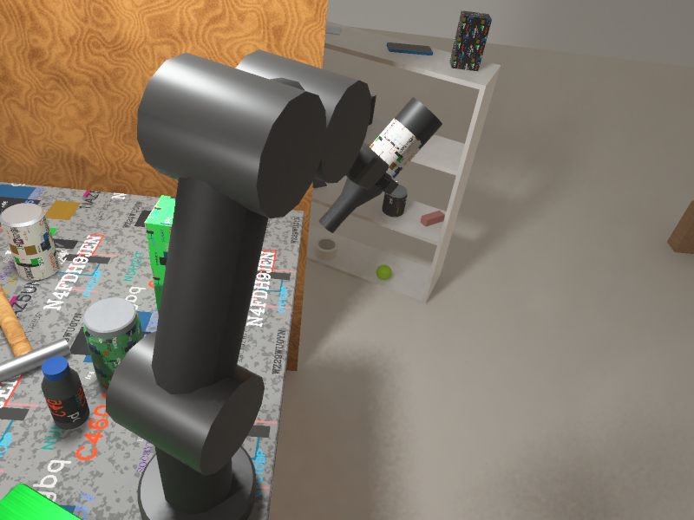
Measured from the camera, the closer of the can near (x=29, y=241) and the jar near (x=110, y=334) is the jar.
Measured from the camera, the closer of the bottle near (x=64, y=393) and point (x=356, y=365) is the bottle near (x=64, y=393).
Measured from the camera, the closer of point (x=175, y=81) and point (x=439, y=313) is point (x=175, y=81).
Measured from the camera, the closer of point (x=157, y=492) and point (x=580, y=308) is point (x=157, y=492).
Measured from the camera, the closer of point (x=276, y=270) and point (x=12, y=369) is point (x=12, y=369).
